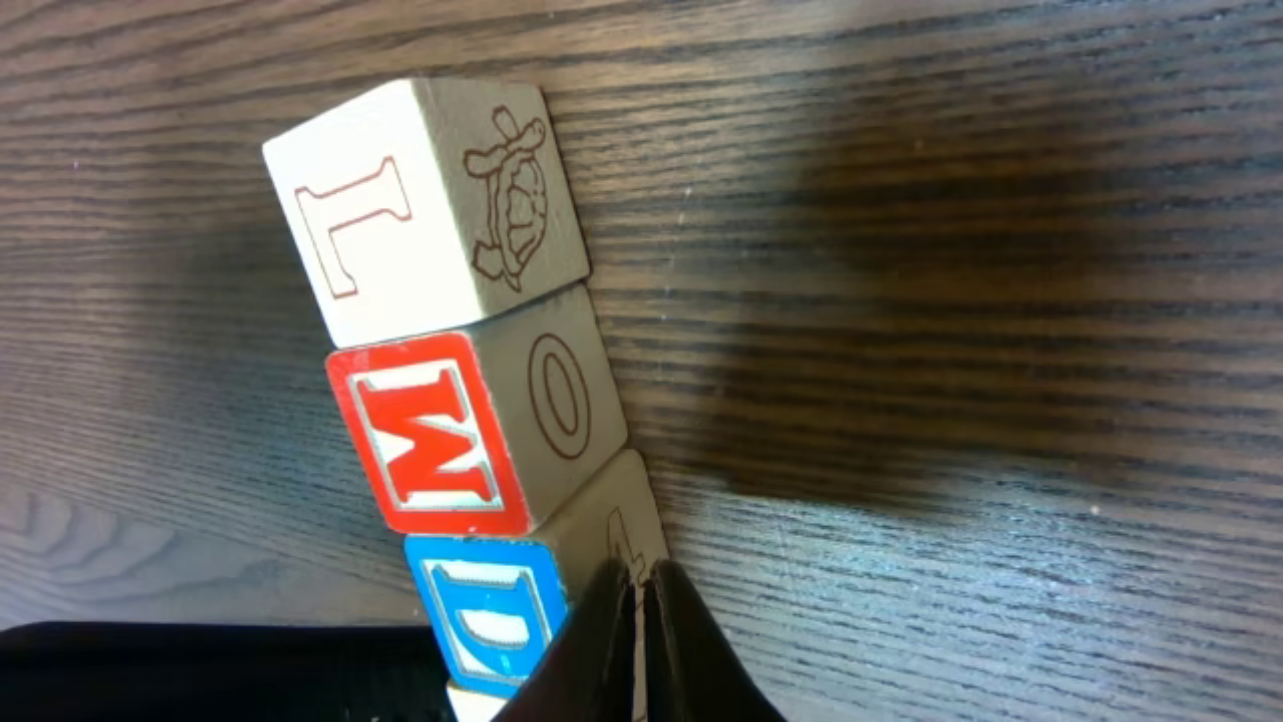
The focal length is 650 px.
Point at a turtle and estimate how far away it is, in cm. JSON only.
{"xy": [506, 167], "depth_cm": 8.9}
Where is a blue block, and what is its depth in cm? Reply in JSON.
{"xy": [488, 580], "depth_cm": 9.6}
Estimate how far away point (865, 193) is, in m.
0.085
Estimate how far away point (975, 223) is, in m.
0.080
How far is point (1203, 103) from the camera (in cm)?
6.8
